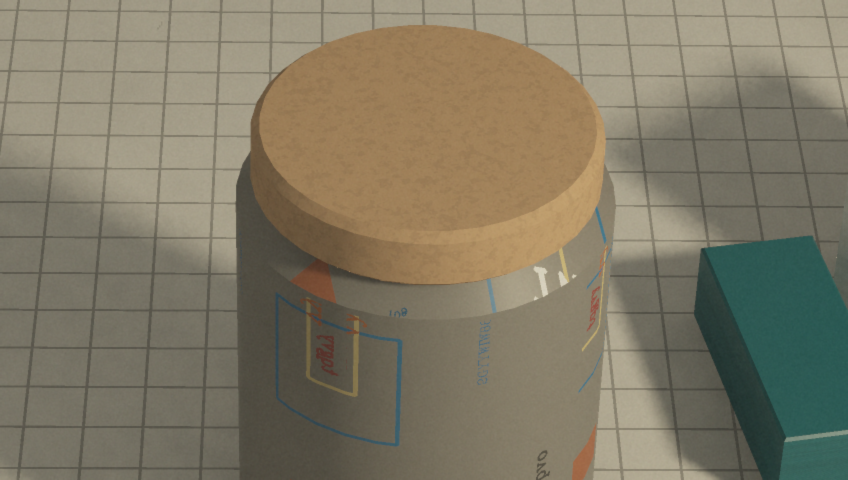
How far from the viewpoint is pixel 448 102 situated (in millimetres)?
704

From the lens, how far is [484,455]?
0.707 meters

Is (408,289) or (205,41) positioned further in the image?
(205,41)

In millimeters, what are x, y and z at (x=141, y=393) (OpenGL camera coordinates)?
(-71, -39, -804)

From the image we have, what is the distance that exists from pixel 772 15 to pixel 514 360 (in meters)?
0.276

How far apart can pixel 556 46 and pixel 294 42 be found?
0.076 metres

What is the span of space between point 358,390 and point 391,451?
0.018m

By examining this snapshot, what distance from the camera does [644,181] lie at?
2.873 ft

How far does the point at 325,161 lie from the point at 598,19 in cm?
26.2

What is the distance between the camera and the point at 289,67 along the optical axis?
713 millimetres

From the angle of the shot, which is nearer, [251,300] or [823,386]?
[251,300]

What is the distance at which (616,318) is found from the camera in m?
0.831

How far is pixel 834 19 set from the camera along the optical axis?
93.7cm

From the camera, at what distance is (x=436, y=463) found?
70.5 cm

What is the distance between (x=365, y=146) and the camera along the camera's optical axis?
0.691 meters

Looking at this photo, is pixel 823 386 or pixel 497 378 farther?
pixel 823 386

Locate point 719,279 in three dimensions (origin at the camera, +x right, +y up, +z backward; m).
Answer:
(0.075, -0.010, -0.807)

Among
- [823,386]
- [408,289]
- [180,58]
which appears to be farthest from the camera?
[180,58]

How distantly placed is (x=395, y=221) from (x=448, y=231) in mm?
12

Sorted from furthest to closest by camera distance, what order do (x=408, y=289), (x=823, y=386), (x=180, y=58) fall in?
(x=180, y=58) > (x=823, y=386) > (x=408, y=289)

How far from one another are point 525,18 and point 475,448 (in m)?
0.255

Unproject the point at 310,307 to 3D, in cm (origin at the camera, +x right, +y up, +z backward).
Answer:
(-2.4, -1.5, -68.7)

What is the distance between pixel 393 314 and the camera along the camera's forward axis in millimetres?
679
